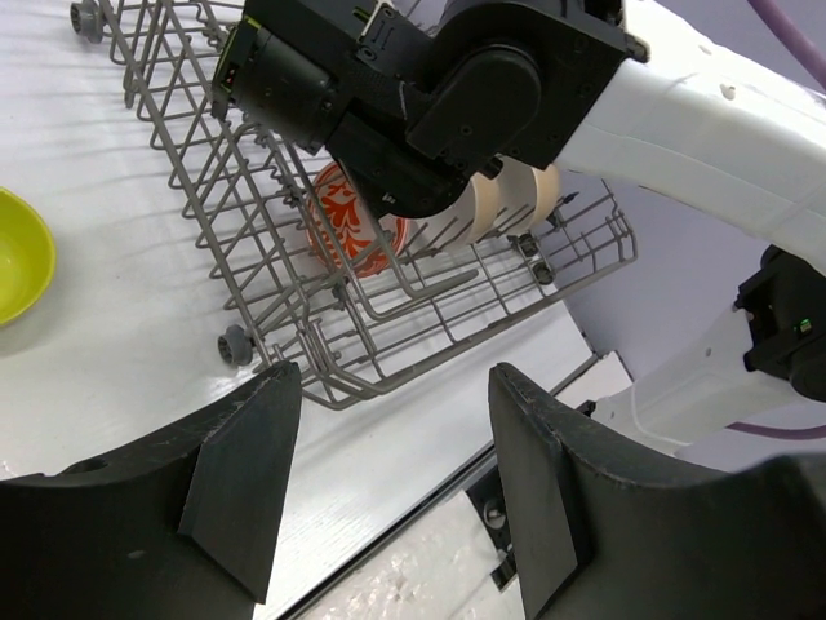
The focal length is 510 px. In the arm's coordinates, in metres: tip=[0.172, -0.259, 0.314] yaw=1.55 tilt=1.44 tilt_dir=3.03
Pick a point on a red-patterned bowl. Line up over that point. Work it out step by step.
Red-patterned bowl: at (345, 212)
Going straight down, the gripper lands at: (170, 511)
Gap right in the picture ≈ 0.094 m
Gap up in the picture ≈ 0.297 m
Picture right, in the arm's axes = (cos(yaw), sin(yaw)) = (cos(1.55), sin(1.55)) = (0.021, 1.000)
Picture up, in the arm's axes = (-sin(yaw), cos(yaw)) = (-1.000, 0.021)
Move = gap right × picture right + gap up × picture up = 0.094 × (0.021, 1.000) + 0.297 × (-1.000, 0.021) = (-0.295, 0.100) m
Target = tip + move = (0.172, -0.259) + (-0.295, 0.100) = (-0.123, -0.159) m
Distance to move = √((-0.295)² + 0.100²) = 0.311 m
Lined up before the move (within 0.02 m)? 0.311 ≥ 0.02, so no
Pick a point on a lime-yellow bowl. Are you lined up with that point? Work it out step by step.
Lime-yellow bowl: at (27, 244)
Going straight down, the gripper lands at: (170, 511)
Gap right in the picture ≈ -0.140 m
Gap up in the picture ≈ 0.160 m
Picture right, in the arm's axes = (cos(yaw), sin(yaw)) = (cos(1.55), sin(1.55)) = (0.021, 1.000)
Picture up, in the arm's axes = (-sin(yaw), cos(yaw)) = (-1.000, 0.021)
Move = gap right × picture right + gap up × picture up = -0.140 × (0.021, 1.000) + 0.160 × (-1.000, 0.021) = (-0.163, -0.137) m
Target = tip + move = (0.172, -0.259) + (-0.163, -0.137) = (0.009, -0.396) m
Distance to move = √((-0.163)² + (-0.137)²) = 0.213 m
Lined up (within 0.02 m)? 0.213 ≥ 0.02, so no
